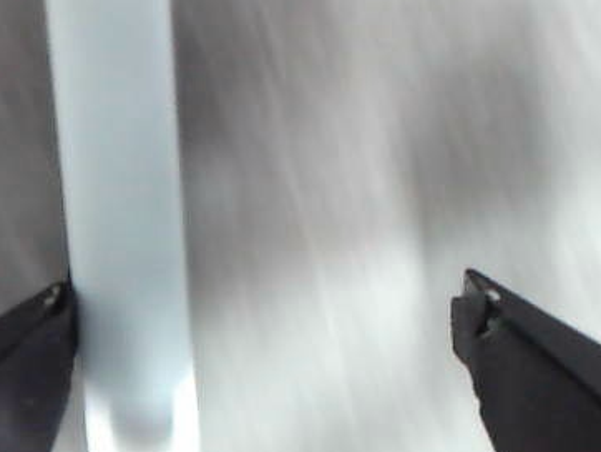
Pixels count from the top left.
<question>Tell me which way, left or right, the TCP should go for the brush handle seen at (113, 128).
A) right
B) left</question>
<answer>B</answer>
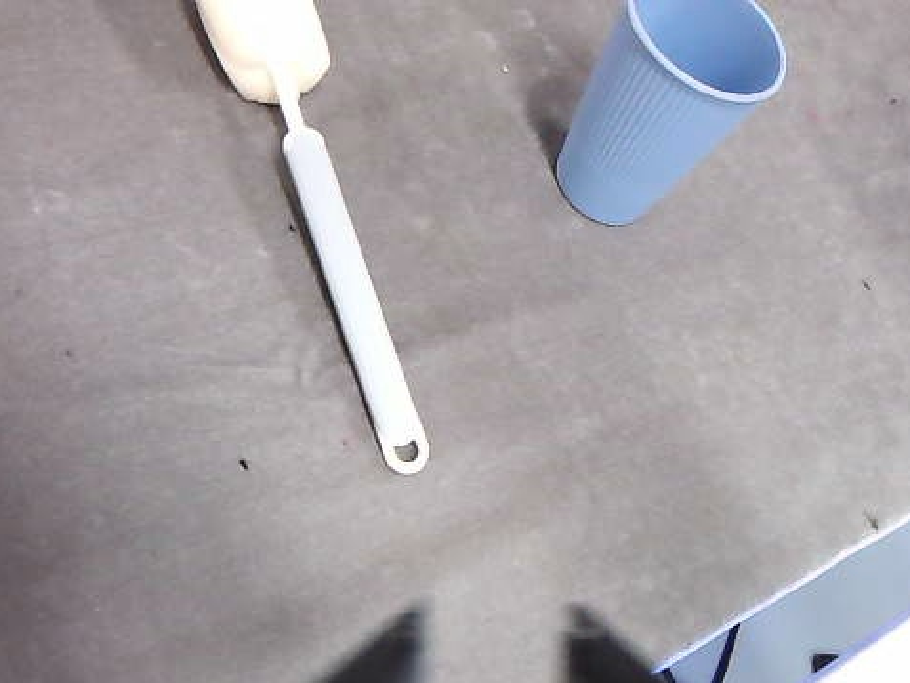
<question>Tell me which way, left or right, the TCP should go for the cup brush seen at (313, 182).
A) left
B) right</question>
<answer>A</answer>
